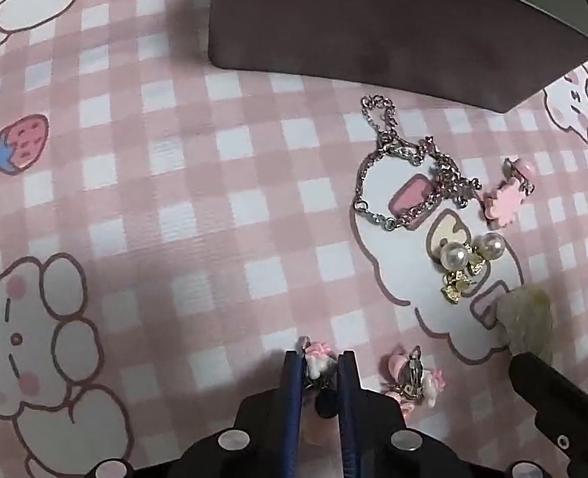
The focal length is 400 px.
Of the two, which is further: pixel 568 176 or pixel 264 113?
pixel 568 176

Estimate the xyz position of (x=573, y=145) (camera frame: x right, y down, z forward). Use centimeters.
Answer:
(15.5, -5.6, 17.8)

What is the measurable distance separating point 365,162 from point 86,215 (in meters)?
0.101

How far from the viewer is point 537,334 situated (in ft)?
0.475

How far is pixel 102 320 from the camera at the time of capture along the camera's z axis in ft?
0.380

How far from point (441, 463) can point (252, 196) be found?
3.93 inches

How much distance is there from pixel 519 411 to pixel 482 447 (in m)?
0.025

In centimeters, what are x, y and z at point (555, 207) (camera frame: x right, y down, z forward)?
(12.9, -1.8, 16.5)

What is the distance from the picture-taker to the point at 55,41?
0.127m

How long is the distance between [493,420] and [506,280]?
0.061 meters

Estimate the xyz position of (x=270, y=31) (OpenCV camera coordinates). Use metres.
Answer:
(-0.008, -0.069, 0.119)

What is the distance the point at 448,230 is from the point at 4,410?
18.1 centimetres

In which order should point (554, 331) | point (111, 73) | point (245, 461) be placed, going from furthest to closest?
point (554, 331)
point (111, 73)
point (245, 461)

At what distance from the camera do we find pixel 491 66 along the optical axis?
131mm

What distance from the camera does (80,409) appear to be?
10.9 centimetres

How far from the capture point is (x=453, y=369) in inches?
5.48

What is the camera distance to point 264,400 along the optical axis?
3.79 inches

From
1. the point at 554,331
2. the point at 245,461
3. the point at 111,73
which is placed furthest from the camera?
the point at 554,331

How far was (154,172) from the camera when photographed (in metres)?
0.128

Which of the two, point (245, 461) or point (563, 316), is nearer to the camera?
point (245, 461)

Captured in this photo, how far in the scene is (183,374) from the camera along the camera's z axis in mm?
119

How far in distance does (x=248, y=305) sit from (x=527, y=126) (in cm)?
16.0
